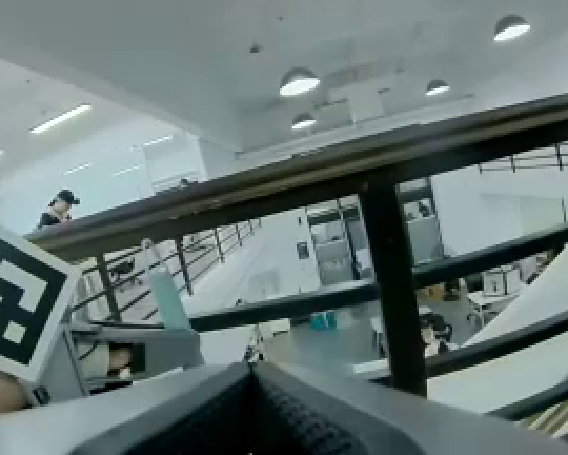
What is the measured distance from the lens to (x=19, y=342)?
12.5 centimetres

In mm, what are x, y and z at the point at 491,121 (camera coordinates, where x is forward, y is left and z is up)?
(453, -334, 164)

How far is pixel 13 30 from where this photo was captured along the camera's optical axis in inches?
51.95

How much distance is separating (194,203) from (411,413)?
18.52 inches

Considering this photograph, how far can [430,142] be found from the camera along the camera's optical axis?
0.463 m

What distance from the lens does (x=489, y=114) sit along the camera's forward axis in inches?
17.84

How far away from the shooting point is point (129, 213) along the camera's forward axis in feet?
1.676

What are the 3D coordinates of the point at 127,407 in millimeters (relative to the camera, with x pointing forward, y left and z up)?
(71, 40, -48)

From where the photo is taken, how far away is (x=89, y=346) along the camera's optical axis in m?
0.162

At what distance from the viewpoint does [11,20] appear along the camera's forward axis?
127.5 centimetres

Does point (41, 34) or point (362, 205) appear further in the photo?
point (41, 34)

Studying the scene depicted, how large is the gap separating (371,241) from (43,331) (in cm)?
45.3

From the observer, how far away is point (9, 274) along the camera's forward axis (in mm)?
127

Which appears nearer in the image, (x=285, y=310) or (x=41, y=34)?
(x=285, y=310)

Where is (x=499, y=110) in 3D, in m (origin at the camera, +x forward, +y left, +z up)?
(0.452, -0.353, 0.183)

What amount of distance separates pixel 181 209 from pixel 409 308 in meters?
0.411

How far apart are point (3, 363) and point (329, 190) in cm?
44.7

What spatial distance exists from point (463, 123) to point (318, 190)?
25.5cm

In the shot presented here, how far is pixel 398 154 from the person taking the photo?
468 mm

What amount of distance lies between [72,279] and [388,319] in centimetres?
48.4
